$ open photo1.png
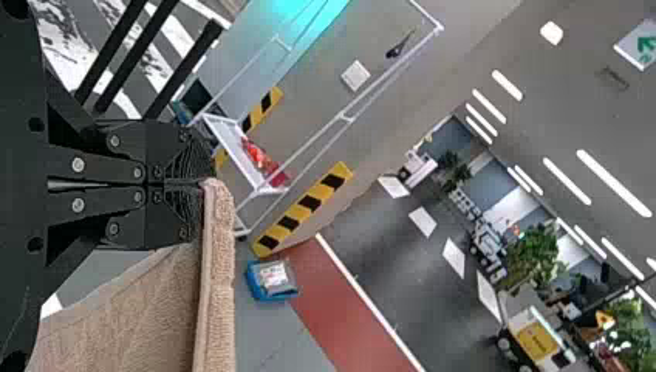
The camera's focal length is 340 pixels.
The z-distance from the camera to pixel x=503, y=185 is 8.97 m.
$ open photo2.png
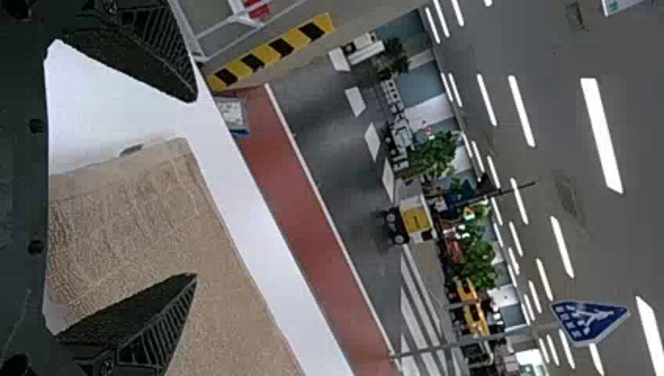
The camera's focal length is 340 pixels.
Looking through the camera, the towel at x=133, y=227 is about 0.25 m away.
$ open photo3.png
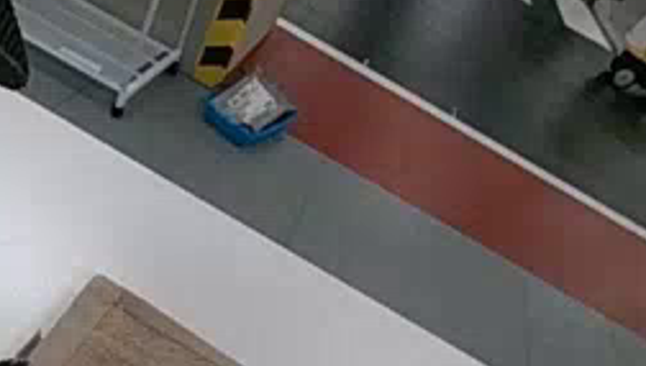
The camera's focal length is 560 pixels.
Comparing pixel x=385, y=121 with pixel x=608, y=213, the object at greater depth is pixel x=608, y=213.
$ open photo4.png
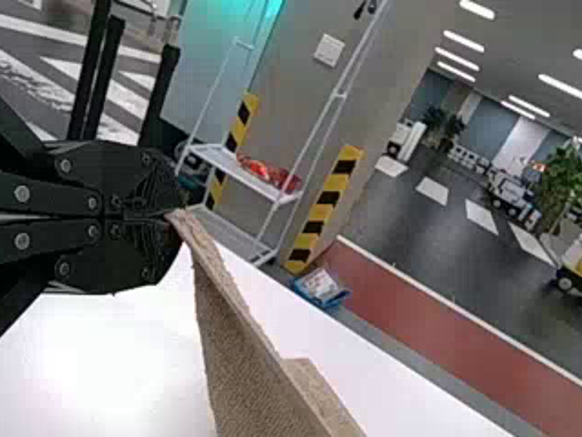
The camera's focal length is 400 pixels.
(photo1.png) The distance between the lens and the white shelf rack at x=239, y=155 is 1.74 m.
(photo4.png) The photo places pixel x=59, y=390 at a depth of 0.31 m.
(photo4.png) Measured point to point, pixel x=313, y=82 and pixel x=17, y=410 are 1.93 m apart.
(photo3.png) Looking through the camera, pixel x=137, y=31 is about 1.95 m away.
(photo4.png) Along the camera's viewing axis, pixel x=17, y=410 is 0.29 m out.
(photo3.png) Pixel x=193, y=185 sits 1.62 m from the camera.
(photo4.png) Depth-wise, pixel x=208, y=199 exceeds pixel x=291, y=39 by 0.39 m.
